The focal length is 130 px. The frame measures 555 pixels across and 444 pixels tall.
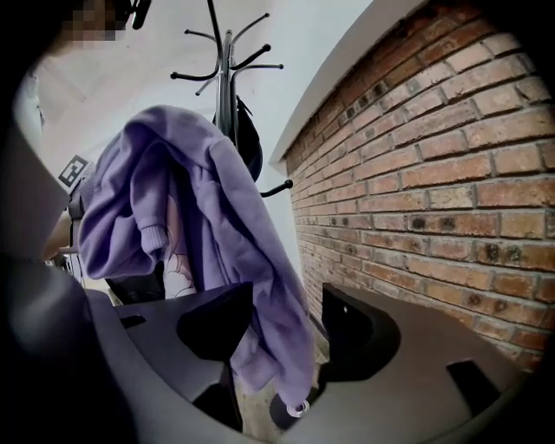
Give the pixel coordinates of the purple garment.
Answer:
(199, 200)

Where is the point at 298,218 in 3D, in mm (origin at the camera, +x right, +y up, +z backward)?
(120, 17, -971)

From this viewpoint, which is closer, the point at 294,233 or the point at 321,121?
the point at 321,121

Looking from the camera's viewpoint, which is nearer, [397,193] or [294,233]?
[397,193]

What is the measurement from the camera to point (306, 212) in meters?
0.841

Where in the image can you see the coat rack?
[226, 79]

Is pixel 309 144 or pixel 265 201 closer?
pixel 309 144

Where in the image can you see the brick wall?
(434, 173)

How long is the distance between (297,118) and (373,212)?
53.3 cm

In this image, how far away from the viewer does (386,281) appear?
0.349 meters

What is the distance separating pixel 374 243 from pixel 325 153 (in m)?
0.443

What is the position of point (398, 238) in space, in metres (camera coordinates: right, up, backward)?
(0.337, -0.054, -0.306)

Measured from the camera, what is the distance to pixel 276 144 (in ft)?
2.473

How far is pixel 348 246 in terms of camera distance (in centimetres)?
52.0

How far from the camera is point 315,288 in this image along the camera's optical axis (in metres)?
0.874

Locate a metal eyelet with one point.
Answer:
(298, 410)

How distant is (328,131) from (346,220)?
40.7cm

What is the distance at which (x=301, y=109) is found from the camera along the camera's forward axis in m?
0.468

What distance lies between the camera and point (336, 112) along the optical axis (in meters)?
0.430

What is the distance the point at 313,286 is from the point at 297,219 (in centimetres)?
52.5

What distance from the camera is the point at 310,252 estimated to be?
87.8cm
